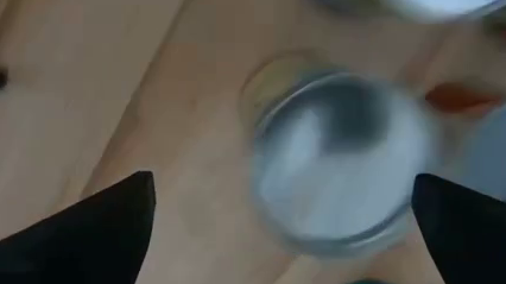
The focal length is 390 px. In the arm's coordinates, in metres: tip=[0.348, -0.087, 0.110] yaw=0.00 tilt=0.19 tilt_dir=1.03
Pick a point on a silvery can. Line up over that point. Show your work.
Silvery can: pixel (336, 166)
Going straight down, the gripper lands at: (277, 166)
Error right in the picture ≈ 0.022 m
Error up in the picture ≈ -0.001 m
Picture right, in the arm's axes = (cos(yaw), sin(yaw)) = (cos(0.00), sin(0.00)) = (1.000, 0.000)
Picture up, in the arm's axes = (-sin(yaw), cos(yaw)) = (0.000, 1.000)
Move = error right × picture right + error up × picture up = 0.022 × (1.000, 0.000) + (-0.001) × (0.000, 1.000) = (0.022, -0.001) m
Target = tip + move = (0.348, -0.087) + (0.022, -0.001) = (0.370, -0.088) m
Length of the move = √(0.022² + (-0.001)²) = 0.022 m
Lined up before moving (within 0.02 m)? 0.022 ≥ 0.02, so no
